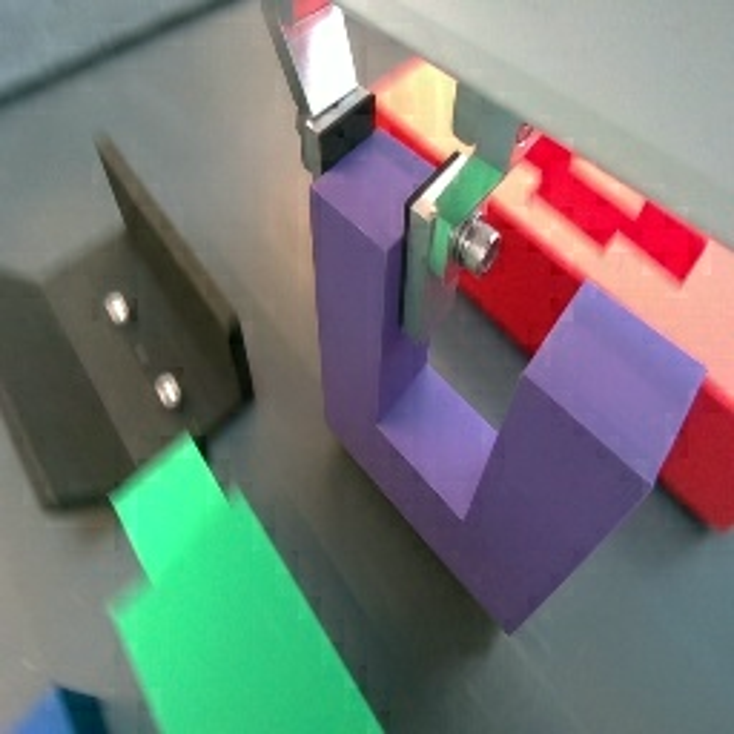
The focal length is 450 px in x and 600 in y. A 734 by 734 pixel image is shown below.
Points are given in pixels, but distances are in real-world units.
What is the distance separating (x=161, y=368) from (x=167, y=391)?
18 mm

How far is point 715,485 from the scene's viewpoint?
0.621ft

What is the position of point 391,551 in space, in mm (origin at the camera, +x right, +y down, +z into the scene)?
(14, 60, 194)

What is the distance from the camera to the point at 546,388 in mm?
100

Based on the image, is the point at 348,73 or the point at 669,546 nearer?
the point at 348,73

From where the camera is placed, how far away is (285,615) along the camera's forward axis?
8.8 centimetres

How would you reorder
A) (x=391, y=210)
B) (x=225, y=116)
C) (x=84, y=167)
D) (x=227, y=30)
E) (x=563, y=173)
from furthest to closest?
(x=227, y=30) → (x=225, y=116) → (x=84, y=167) → (x=563, y=173) → (x=391, y=210)

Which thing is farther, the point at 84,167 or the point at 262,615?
the point at 84,167

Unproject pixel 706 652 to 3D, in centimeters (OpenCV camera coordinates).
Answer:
(14.3, 8.8, 18.2)

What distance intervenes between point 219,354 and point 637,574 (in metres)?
0.200

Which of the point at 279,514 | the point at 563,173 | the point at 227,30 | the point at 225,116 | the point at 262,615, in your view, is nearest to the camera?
the point at 262,615

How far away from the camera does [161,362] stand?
22.2 centimetres

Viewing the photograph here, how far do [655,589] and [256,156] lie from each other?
0.289 m

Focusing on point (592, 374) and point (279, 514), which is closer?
point (592, 374)

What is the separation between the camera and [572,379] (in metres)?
0.100

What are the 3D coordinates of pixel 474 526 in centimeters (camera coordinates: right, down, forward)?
(4.0, 4.1, 15.5)

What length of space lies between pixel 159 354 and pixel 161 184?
0.107 m

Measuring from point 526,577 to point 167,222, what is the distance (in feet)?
0.602

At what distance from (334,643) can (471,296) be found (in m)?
0.157

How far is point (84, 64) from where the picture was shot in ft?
1.112

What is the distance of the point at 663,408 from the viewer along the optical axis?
9.7 cm

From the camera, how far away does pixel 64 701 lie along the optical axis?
14.1 centimetres

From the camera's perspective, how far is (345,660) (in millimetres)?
175
